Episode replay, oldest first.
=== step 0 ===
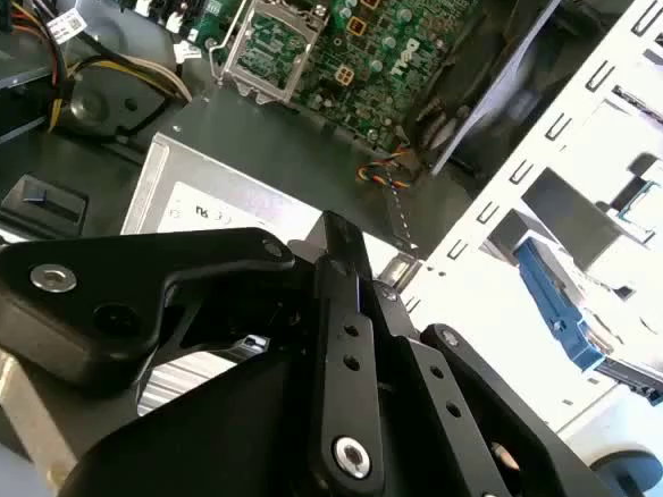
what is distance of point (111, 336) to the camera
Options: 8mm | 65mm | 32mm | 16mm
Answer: 65mm
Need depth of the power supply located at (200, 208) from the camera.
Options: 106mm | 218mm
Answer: 218mm
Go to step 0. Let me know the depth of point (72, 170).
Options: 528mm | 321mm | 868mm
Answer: 321mm
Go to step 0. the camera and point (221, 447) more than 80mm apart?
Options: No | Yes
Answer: No
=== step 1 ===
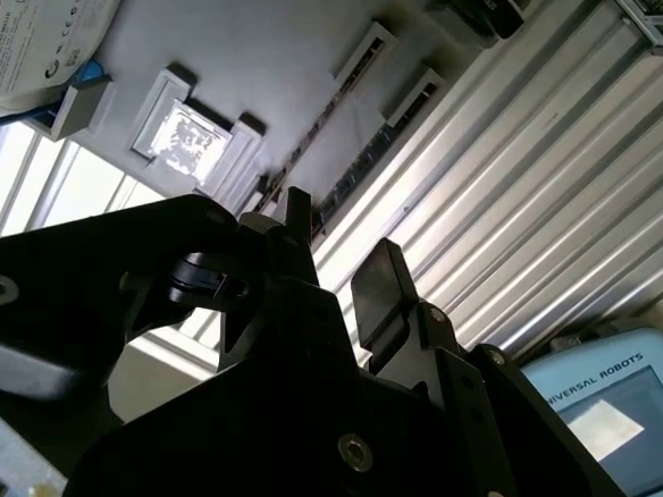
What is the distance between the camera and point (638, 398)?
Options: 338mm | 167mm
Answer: 338mm
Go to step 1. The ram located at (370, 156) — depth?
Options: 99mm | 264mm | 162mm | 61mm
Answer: 264mm
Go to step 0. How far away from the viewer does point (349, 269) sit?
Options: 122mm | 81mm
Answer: 122mm
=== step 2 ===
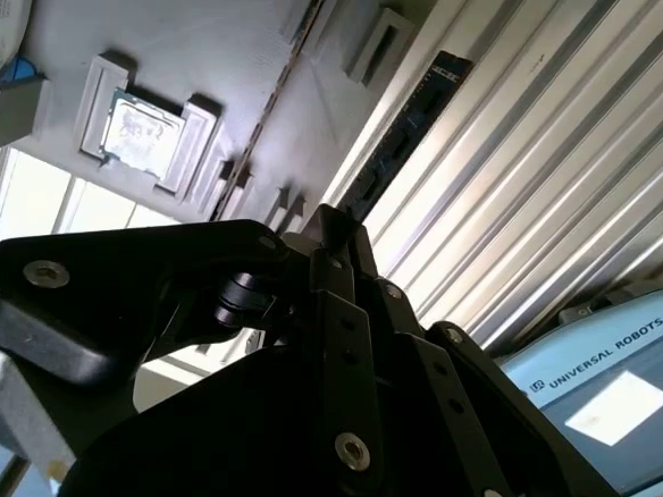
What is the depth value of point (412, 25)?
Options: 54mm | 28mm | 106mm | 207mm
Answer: 207mm
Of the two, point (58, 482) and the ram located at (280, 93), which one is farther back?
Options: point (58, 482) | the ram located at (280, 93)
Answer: the ram located at (280, 93)
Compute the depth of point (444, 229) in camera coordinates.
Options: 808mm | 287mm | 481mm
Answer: 287mm
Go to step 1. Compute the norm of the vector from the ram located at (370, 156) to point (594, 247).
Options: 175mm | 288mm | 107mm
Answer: 175mm
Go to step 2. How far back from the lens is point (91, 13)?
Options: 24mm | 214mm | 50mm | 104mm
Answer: 214mm
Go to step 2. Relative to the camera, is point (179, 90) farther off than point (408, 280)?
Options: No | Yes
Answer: No
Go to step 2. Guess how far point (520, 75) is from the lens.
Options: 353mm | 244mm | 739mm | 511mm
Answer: 244mm
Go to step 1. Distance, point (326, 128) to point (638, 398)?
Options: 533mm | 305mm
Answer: 305mm
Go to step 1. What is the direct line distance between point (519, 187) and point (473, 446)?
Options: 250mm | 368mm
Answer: 250mm
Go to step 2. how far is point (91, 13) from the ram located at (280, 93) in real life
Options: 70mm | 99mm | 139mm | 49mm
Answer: 99mm
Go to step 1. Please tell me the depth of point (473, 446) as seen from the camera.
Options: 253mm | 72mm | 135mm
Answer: 72mm
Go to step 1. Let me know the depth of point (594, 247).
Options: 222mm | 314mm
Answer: 314mm
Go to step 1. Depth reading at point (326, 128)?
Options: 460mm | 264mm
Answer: 264mm
